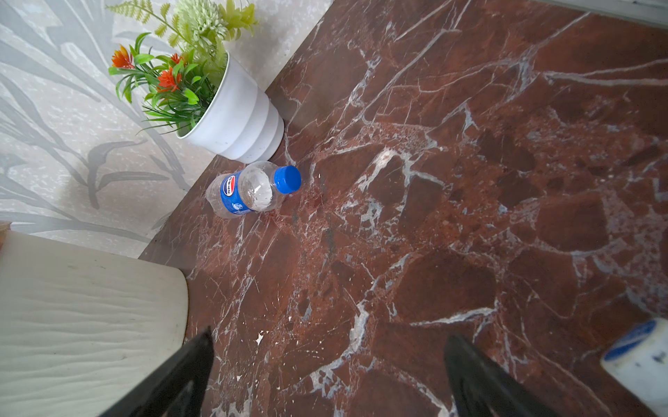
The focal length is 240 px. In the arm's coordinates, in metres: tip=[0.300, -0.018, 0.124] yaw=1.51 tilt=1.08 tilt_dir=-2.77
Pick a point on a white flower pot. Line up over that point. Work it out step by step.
White flower pot: pixel (240, 126)
Spot straight below the gripper: (417, 338)
Error right in the image ≈ -0.165 m
Error up in the image ≈ 0.236 m
Image right, in the arm's axes = (cos(yaw), sin(yaw)) = (cos(1.51), sin(1.51)) = (0.061, 0.998)
Image up, in the arm's axes = (-sin(yaw), cos(yaw)) = (-0.998, 0.061)
Move = error right × image right + error up × image up = -0.165 × (0.061, 0.998) + 0.236 × (-0.998, 0.061) = (-0.246, -0.150) m
New position = tip + move = (0.300, -0.018) + (-0.246, -0.150) = (0.054, -0.168) m
Distance to move = √((-0.246)² + (-0.150)²) = 0.288 m
Lined up to begin with (within 0.02 m)? 0.288 ≥ 0.02, so no
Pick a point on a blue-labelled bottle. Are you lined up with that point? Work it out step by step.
Blue-labelled bottle: pixel (244, 191)
Spot straight below the gripper: (417, 338)
Error right in the image ≈ -0.167 m
Error up in the image ≈ 0.153 m
Image right, in the arm's axes = (cos(yaw), sin(yaw)) = (cos(1.51), sin(1.51)) = (0.061, 0.998)
Image up, in the arm's axes = (-sin(yaw), cos(yaw)) = (-0.998, 0.061)
Move = error right × image right + error up × image up = -0.167 × (0.061, 0.998) + 0.153 × (-0.998, 0.061) = (-0.163, -0.157) m
New position = tip + move = (0.300, -0.018) + (-0.163, -0.157) = (0.137, -0.175) m
Distance to move = √((-0.163)² + (-0.157)²) = 0.226 m
Lined up (within 0.02 m)? 0.226 ≥ 0.02, so no
